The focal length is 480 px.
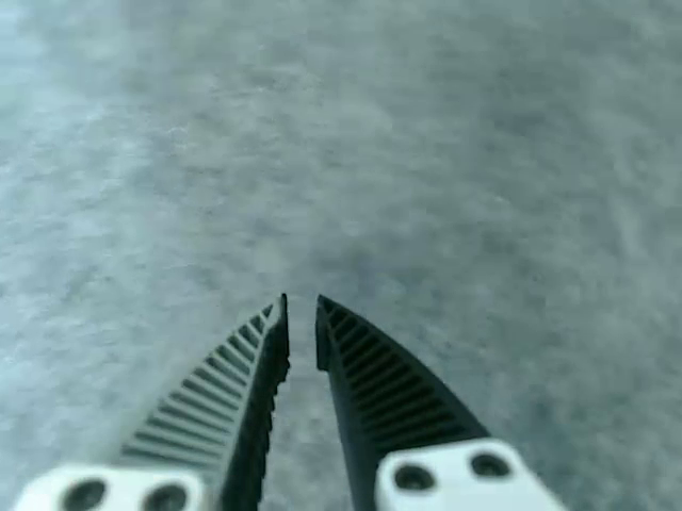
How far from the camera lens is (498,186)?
6.40 inches

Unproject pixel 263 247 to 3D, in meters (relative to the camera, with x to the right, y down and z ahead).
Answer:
(-0.022, -0.001, 0.160)

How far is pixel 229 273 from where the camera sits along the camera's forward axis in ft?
0.522

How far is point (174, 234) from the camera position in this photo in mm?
158

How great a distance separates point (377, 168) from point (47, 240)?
0.360ft

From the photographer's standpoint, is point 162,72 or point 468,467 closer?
point 468,467

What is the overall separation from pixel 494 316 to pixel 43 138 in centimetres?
15.9

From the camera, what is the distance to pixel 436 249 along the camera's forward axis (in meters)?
0.162

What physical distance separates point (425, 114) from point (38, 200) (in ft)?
0.423

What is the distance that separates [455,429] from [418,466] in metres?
0.014

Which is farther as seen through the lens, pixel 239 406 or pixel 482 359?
pixel 482 359

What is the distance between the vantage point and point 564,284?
164 mm

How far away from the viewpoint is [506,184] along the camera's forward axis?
0.533ft

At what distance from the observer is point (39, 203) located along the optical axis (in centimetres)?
15.6

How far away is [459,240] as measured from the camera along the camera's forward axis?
6.39 inches

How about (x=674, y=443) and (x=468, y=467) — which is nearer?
(x=468, y=467)

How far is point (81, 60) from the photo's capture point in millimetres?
156

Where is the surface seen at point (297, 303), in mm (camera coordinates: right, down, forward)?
(-11, 18, 160)

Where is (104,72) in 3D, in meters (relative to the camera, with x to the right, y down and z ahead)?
(-0.072, -0.057, 0.156)

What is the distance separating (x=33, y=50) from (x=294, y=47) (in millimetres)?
84
